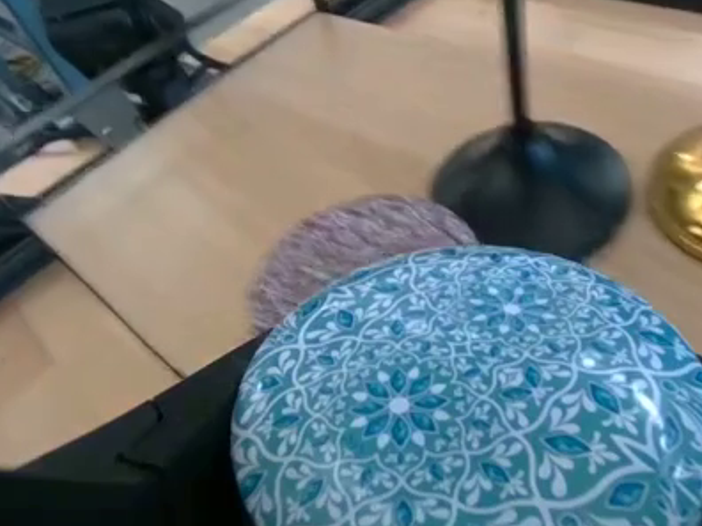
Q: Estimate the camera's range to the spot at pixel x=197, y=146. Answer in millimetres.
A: 282 millimetres.
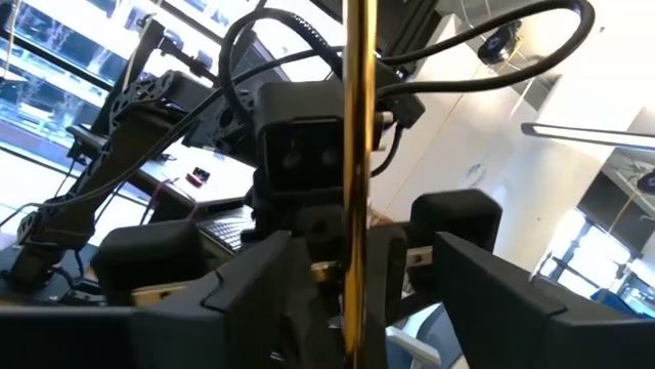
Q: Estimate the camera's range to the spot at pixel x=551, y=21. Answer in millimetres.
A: 2643 millimetres.
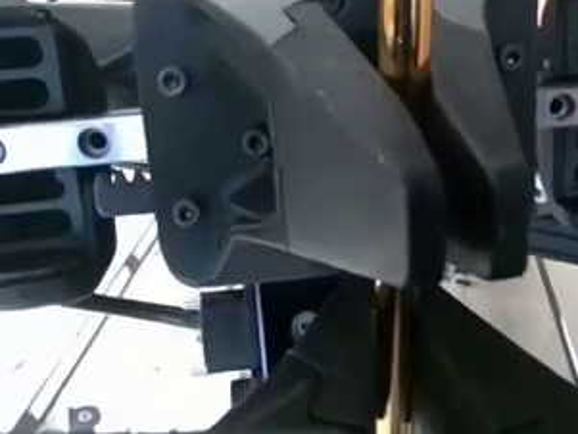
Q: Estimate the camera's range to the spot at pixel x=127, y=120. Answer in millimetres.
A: 130 millimetres.
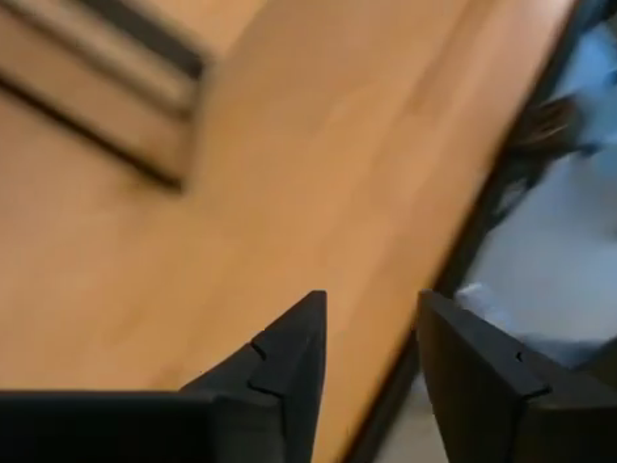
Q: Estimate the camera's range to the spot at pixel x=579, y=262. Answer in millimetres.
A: 1466 millimetres.
